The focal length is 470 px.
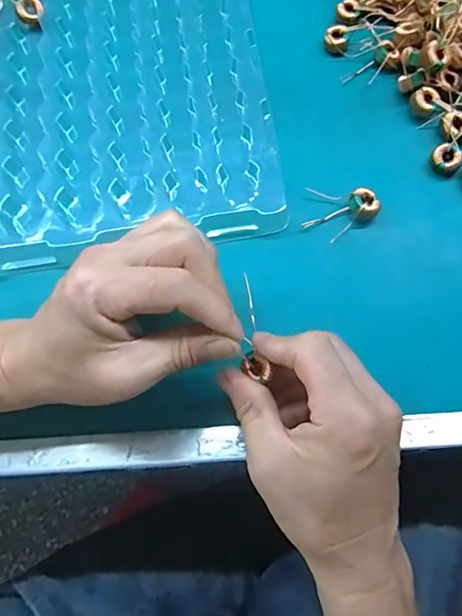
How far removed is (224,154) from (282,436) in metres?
0.206

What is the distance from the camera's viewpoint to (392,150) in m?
0.343

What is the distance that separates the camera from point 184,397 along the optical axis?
0.996 feet

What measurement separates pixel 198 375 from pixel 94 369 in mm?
82

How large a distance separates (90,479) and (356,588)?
84.8 centimetres

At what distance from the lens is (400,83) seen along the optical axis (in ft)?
1.110

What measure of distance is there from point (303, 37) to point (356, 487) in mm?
340

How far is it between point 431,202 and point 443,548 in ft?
0.840

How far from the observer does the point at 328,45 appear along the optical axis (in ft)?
1.169

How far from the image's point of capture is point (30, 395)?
262 mm

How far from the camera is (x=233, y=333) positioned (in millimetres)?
244

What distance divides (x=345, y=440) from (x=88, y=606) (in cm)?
26.2

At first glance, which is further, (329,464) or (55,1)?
(55,1)

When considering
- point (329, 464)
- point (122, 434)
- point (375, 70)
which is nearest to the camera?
point (329, 464)

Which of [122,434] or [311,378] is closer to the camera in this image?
[311,378]

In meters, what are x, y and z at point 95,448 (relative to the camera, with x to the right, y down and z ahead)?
(-0.080, 0.083, 0.296)

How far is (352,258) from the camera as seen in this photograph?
0.323 meters

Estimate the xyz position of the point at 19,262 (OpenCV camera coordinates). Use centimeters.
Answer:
(-14.3, -3.2, 32.7)

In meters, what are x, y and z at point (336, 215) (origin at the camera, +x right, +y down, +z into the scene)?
(0.076, -0.067, 0.325)

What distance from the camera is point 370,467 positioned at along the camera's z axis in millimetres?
220

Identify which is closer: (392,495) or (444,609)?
(392,495)

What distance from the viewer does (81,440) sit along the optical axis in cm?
30.0

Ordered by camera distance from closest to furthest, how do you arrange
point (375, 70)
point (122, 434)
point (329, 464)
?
point (329, 464)
point (122, 434)
point (375, 70)
